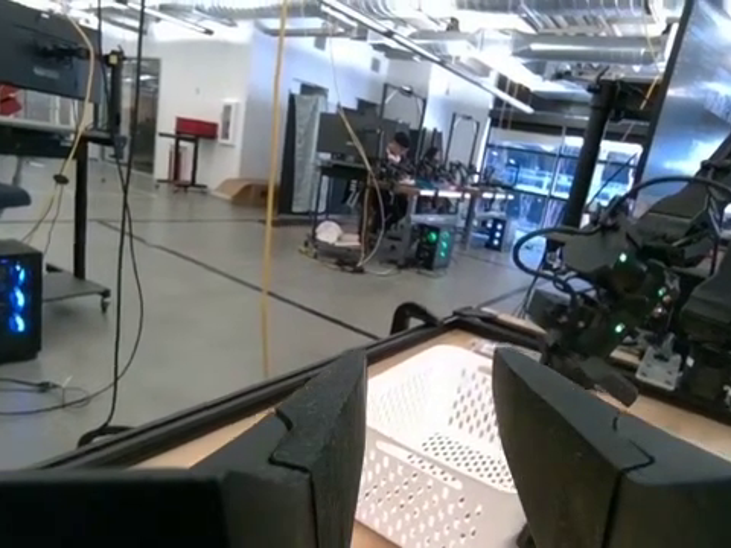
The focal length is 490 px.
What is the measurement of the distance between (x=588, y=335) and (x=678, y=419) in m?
0.21

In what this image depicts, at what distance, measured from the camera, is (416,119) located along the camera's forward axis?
584.5 centimetres

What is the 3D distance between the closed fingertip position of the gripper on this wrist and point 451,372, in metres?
0.51

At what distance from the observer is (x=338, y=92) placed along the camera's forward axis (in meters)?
5.77

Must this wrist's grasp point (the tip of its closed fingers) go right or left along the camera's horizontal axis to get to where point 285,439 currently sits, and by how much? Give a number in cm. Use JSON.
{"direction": "left", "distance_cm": 2.4}

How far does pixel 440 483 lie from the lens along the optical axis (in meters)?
0.29

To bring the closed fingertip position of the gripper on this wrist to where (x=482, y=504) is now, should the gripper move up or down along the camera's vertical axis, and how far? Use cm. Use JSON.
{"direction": "down", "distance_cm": 11.0}

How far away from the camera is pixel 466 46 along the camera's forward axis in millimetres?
5563

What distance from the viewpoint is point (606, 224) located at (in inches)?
19.67

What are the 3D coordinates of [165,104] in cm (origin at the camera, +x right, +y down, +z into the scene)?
(-253.3, -215.3, 633.3)

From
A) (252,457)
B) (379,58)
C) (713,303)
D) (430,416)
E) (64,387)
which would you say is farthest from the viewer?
(379,58)

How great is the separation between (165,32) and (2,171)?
12.474 ft

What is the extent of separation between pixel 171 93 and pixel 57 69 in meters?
4.39

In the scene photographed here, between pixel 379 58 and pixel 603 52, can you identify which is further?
pixel 379 58

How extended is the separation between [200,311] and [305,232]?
9.590ft

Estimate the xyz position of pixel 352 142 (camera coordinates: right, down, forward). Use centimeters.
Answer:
(-12.2, -129.4, 487.2)

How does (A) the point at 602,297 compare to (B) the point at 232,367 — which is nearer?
(A) the point at 602,297

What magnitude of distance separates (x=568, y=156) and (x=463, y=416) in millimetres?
5552

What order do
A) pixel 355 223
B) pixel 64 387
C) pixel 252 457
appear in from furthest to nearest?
pixel 355 223, pixel 64 387, pixel 252 457

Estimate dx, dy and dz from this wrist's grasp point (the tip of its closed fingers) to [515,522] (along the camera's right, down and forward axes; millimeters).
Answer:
(70, 119, 161)

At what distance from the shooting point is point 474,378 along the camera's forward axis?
0.59 meters

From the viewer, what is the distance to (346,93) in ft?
19.34

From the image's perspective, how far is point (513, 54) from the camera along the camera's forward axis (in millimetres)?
5464

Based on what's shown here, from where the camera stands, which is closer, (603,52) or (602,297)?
(602,297)

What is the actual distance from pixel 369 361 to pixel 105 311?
266.9cm

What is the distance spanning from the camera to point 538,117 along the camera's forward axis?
557.2 cm

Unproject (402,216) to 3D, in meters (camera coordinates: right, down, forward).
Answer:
(0.401, -0.604, 5.242)
